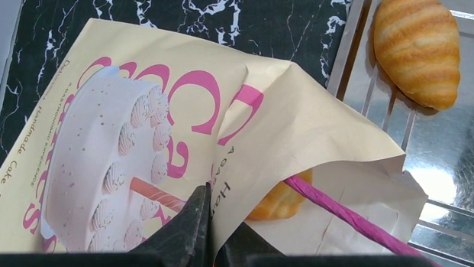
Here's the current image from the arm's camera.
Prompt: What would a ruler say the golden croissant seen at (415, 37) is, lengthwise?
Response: 10.3 centimeters

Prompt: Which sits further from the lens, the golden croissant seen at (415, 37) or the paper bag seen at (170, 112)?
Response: the golden croissant

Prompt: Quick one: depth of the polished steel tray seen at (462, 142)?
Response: 30.6 centimeters

